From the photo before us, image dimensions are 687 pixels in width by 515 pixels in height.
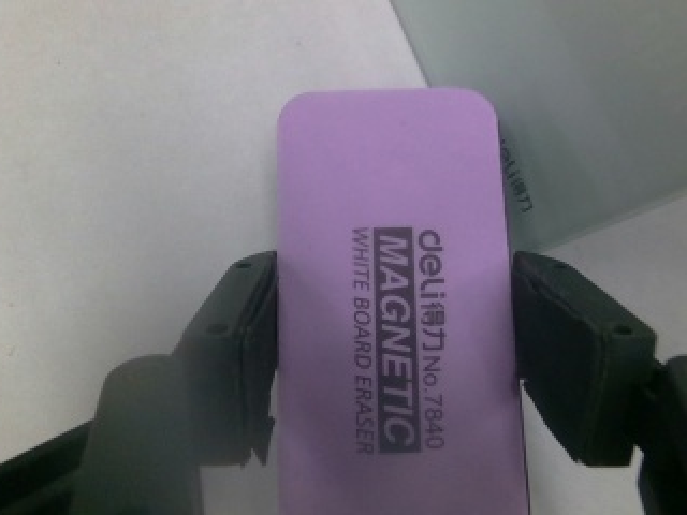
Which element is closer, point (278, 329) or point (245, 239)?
point (278, 329)

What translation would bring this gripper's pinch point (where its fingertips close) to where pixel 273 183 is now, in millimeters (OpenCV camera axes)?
(-31, -27, 19)

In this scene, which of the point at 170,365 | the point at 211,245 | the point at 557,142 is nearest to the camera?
the point at 170,365

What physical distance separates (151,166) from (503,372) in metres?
0.11

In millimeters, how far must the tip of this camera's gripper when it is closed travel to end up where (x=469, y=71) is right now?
59

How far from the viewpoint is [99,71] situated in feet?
0.45

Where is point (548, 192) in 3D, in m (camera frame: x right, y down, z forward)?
(0.048, -0.015, 0.108)

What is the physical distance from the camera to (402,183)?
86 mm

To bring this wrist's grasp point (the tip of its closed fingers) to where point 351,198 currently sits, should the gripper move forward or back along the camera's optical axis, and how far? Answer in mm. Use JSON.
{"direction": "back", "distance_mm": 25}

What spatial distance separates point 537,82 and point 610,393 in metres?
0.07

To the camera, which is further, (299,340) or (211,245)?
(211,245)

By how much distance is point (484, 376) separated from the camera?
81mm

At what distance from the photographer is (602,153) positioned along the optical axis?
0.09 metres

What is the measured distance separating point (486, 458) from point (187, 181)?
0.10 metres

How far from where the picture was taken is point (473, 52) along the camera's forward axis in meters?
0.12

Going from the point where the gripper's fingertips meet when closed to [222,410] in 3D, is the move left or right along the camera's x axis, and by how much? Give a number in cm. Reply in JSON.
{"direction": "left", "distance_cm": 3.0}

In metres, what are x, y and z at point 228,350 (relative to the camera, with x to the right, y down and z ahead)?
(-0.017, 0.014, 0.071)

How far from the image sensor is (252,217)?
0.426 ft

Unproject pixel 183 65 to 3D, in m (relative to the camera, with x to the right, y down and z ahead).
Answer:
(-0.047, -0.056, 0.137)

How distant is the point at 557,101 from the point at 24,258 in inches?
5.61

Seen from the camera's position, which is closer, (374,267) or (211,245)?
(374,267)

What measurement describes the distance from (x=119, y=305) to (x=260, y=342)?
6.8cm

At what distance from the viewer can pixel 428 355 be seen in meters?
0.08

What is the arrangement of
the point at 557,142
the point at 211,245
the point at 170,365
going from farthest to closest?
the point at 211,245
the point at 557,142
the point at 170,365

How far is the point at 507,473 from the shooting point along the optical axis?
0.258 feet

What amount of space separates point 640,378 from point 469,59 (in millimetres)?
86

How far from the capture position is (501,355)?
82 mm
